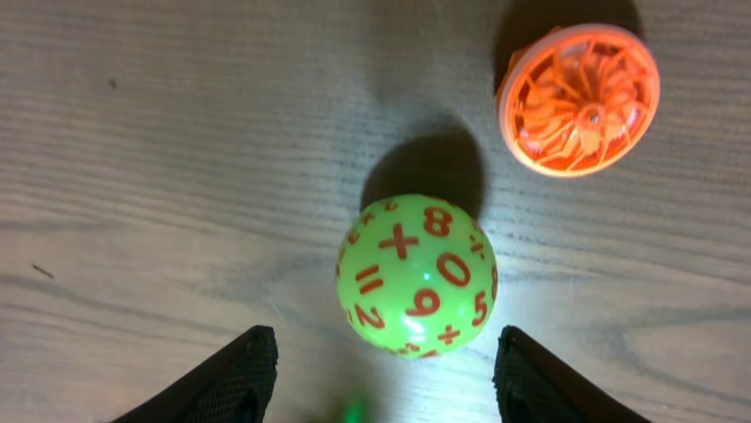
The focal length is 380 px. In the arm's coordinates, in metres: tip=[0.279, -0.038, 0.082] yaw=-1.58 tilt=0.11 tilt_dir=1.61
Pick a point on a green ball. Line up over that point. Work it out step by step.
Green ball: pixel (418, 276)
Spot straight below the gripper: (388, 261)
Offset right in the image ≈ 0.010 m
Offset up in the image ≈ -0.004 m
Image right, in the arm's axes = (cos(yaw), sin(yaw)) = (cos(-1.58), sin(-1.58)) = (-0.009, -1.000)
Image up, in the arm's axes = (-sin(yaw), cos(yaw)) = (1.000, -0.009)
Move = offset right * image right + offset up * image up = 0.010 * (-0.009, -1.000) + (-0.004) * (1.000, -0.009) = (-0.004, -0.010) m
Goal = tip + move = (0.279, -0.038) + (-0.004, -0.010) = (0.275, -0.048) m
Length of the move = sqrt((-0.004)^2 + (-0.010)^2) = 0.011 m
Lined up to begin with (within 0.02 m)? 0.011 < 0.02, so yes
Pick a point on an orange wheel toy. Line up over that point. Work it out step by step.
Orange wheel toy: pixel (577, 100)
Spot straight below the gripper: (388, 261)
Offset right in the image ≈ 0.060 m
Offset up in the image ≈ 0.050 m
Image right, in the arm's axes = (cos(yaw), sin(yaw)) = (cos(-1.58), sin(-1.58)) = (-0.009, -1.000)
Image up, in the arm's axes = (-sin(yaw), cos(yaw)) = (1.000, -0.009)
Move = offset right * image right + offset up * image up = 0.060 * (-0.009, -1.000) + 0.050 * (1.000, -0.009) = (0.049, -0.060) m
Goal = tip + move = (0.279, -0.038) + (0.049, -0.060) = (0.328, -0.098) m
Length of the move = sqrt(0.049^2 + (-0.060)^2) = 0.077 m
Lined up to begin with (within 0.02 m)? 0.077 >= 0.02, so no
